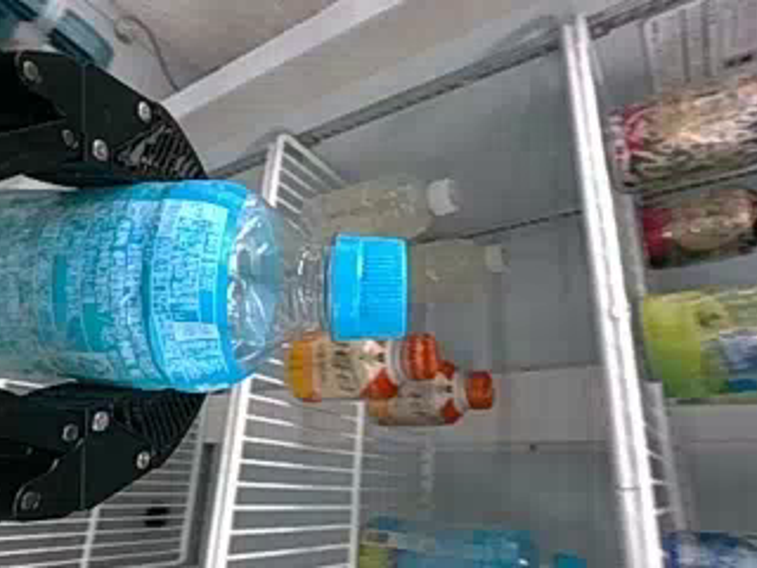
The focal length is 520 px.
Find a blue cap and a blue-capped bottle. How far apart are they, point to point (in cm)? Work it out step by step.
Blue cap: pixel (367, 289), depth ≈ 15.2 cm
Blue-capped bottle: pixel (140, 287), depth ≈ 13.1 cm
Difference across the image ≈ 5.8 cm
Depth difference = 15.2 − 13.1 = 2.1 cm
Straight-line distance = √(difference across the image² + depth difference²) = √(5.8² + 2.1²) = 6.2 cm
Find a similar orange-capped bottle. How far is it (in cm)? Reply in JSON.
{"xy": [337, 370], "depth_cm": 41.7}
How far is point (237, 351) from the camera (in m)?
0.140
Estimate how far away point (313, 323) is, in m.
0.156
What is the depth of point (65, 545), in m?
0.684
